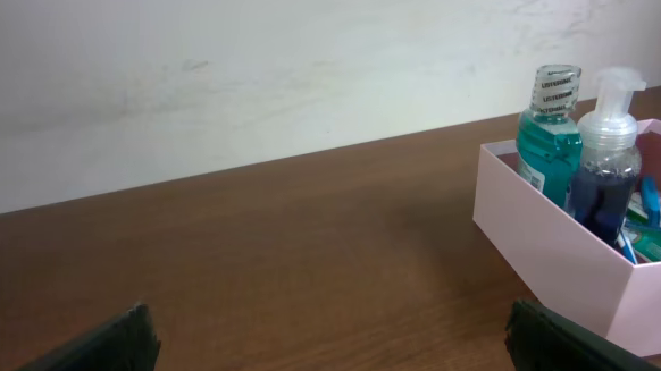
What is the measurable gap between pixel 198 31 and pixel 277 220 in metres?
0.30

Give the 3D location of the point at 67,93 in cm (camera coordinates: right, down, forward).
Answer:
(-37.2, -13.0, 52.5)

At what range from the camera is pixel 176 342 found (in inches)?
12.32

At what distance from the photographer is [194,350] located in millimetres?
304

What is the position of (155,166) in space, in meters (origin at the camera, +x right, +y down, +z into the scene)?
(-0.281, -0.031, 0.595)

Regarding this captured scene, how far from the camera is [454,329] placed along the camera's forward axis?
0.29 metres

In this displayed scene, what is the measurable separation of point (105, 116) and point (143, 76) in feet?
0.28

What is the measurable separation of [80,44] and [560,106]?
57.8 centimetres

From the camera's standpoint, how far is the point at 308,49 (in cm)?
57.1

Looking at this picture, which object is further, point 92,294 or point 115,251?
point 115,251

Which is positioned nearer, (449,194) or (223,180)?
(449,194)

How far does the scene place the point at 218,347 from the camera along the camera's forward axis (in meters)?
0.30

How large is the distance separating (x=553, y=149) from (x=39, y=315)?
1.625 feet

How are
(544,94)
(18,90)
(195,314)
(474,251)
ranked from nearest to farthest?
(544,94), (195,314), (474,251), (18,90)

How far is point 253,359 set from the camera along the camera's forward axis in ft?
0.95

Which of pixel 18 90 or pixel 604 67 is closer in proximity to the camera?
pixel 18 90

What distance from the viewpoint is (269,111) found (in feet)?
1.97

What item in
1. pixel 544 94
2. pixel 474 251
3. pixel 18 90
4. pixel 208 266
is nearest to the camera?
pixel 544 94

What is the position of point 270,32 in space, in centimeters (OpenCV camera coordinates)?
(-8.8, -22.7, 54.9)

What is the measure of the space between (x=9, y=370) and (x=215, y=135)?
0.38m

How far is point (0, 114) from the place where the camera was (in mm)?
517

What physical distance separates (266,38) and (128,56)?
19.4 cm

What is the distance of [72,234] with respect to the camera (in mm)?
495
